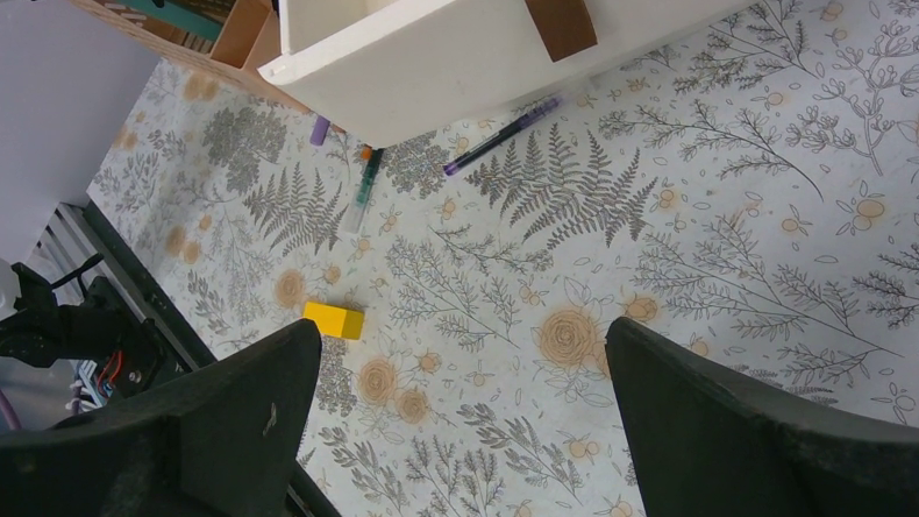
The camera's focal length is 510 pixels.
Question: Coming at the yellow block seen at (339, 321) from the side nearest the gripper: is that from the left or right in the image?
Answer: right

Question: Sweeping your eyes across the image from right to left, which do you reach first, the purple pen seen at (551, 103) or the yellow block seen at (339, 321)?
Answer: the purple pen

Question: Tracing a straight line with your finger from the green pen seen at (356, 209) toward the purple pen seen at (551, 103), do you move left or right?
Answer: right

